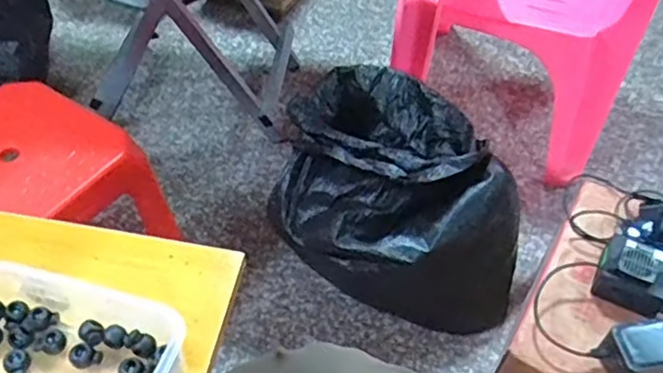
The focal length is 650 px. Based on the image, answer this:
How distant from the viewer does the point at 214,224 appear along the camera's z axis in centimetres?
112.0

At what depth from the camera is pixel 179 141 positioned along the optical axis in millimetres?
1264

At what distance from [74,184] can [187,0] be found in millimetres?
915

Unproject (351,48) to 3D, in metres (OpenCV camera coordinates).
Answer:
(0.047, -0.317, 1.493)

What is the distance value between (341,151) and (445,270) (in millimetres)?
224

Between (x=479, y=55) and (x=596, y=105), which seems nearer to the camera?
(x=596, y=105)

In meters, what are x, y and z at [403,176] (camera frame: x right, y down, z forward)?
(0.099, -0.014, 0.889)

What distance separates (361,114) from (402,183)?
0.807 ft

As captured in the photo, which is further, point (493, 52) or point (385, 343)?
point (493, 52)

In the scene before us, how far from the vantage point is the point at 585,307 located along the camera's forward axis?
0.78 m

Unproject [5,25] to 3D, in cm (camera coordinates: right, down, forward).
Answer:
(-60.2, -29.8, 119.9)

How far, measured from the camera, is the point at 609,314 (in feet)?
2.53

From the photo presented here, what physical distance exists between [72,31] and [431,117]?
0.95 m

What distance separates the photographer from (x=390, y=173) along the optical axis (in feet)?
2.96

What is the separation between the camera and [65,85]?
141.3cm

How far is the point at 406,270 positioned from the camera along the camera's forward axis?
90.2cm

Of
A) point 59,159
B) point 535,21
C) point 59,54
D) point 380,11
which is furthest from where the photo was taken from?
point 380,11

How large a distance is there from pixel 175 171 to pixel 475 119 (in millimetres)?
610

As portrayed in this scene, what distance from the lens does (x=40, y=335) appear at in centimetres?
41.9

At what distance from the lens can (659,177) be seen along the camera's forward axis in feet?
4.06

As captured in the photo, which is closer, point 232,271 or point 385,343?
point 232,271

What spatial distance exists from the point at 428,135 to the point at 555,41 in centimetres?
25.6

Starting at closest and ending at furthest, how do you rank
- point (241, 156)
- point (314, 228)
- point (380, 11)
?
point (314, 228) → point (241, 156) → point (380, 11)
